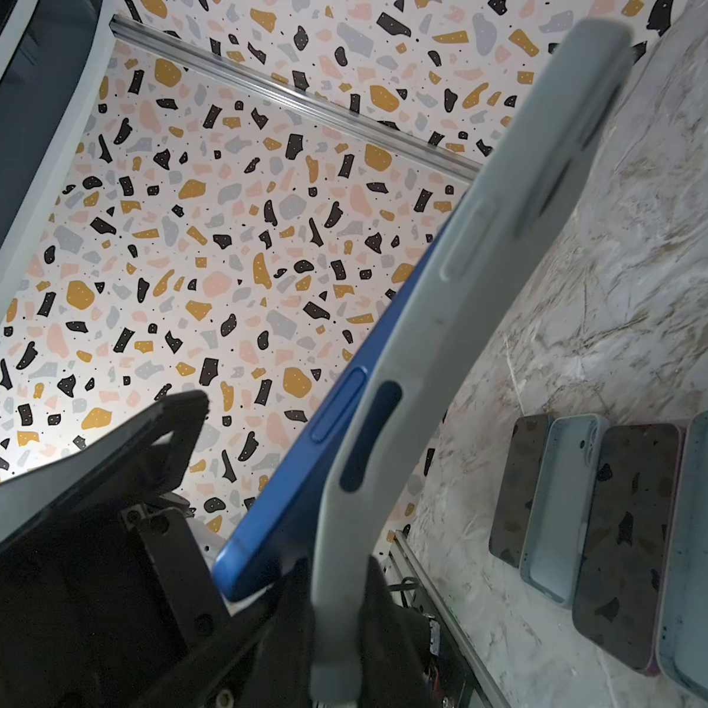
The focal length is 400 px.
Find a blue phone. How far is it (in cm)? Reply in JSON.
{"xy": [275, 534], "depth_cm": 8.9}
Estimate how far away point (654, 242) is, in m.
0.366
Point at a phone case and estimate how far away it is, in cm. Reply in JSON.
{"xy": [637, 468], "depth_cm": 28.6}
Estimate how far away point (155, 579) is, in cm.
14.7
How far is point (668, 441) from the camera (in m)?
0.269
